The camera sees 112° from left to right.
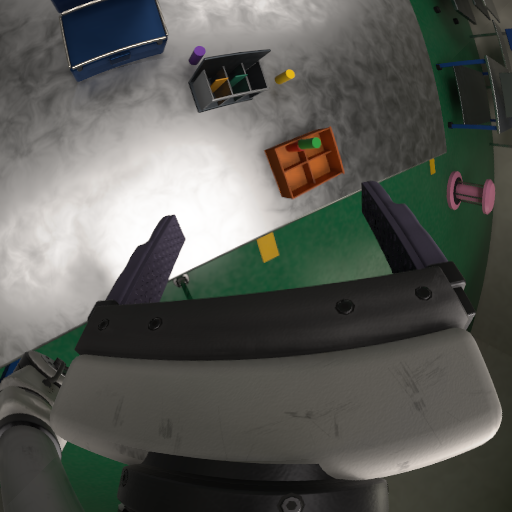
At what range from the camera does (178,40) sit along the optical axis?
0.427m

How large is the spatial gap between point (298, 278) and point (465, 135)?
11.143 feet

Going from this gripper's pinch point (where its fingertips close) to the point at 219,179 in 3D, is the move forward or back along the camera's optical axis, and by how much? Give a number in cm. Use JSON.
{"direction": "forward", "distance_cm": 42.4}

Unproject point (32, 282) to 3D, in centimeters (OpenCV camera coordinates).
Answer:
(-50.6, 6.0, 43.7)

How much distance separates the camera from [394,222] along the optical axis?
0.327 ft

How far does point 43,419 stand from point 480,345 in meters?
8.479

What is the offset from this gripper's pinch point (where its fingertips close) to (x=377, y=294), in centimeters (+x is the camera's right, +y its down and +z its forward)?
(2.3, 3.6, -9.2)

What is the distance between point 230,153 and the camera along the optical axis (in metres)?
0.567

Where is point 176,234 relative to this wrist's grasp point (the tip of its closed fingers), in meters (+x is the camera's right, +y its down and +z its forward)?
(-0.054, 0.013, 0.001)

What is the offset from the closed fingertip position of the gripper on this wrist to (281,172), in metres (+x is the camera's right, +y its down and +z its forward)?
(0.053, -0.169, 0.437)

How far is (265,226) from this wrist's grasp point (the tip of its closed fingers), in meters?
0.514

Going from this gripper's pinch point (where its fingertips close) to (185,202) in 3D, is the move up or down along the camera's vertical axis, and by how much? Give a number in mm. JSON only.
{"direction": "up", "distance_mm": 92}

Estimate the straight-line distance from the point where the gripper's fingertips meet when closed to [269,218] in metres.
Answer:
0.515

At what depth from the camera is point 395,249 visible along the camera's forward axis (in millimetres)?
95

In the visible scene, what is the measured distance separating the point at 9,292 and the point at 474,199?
393.9cm

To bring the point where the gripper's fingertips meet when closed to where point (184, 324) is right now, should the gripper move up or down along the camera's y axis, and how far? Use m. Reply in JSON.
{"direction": "down", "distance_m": 0.044}

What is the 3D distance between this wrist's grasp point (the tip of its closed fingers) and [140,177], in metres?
0.449

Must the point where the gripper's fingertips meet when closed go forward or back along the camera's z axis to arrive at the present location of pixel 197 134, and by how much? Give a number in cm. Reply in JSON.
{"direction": "forward", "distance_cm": 37.1}

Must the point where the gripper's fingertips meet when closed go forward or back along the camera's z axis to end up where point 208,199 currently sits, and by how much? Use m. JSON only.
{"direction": "forward", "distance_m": 0.427}

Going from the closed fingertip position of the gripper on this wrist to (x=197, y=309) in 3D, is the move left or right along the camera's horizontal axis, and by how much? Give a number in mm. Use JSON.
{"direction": "left", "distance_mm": 23}
